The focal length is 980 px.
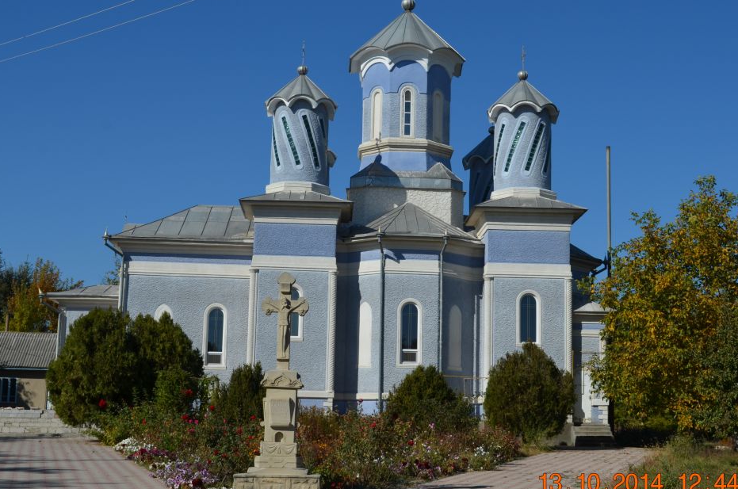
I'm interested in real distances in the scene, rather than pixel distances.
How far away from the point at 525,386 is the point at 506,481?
6.88m

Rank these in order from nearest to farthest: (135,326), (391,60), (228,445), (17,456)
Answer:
(228,445) < (17,456) < (135,326) < (391,60)

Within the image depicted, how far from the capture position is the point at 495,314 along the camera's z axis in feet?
83.1

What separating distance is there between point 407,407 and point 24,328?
117ft

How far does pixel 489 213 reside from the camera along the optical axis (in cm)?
2573

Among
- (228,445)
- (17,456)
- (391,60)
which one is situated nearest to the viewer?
(228,445)

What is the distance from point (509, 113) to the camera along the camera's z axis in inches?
1071

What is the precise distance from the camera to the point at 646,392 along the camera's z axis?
68.6 ft

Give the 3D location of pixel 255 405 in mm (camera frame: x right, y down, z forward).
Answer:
(-2309, 3278, 20111)

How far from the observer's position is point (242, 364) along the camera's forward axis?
81.7ft

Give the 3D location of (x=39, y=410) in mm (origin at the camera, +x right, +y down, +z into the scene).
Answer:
(-10697, 5399, 32088)

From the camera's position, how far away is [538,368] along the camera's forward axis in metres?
22.4

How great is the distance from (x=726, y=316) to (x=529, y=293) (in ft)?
25.7

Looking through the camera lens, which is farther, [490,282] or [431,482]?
[490,282]

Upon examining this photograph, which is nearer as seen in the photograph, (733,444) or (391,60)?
(733,444)

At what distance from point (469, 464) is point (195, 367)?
9.04 m

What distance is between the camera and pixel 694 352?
19.0 meters

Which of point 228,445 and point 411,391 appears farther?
point 411,391

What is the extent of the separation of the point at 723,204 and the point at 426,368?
766cm

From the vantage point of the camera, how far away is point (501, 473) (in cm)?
1647

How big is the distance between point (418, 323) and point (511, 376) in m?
3.60

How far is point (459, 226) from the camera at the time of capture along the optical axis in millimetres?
28427

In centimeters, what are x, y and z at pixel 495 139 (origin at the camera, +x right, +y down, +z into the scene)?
(355, -294, 2762)
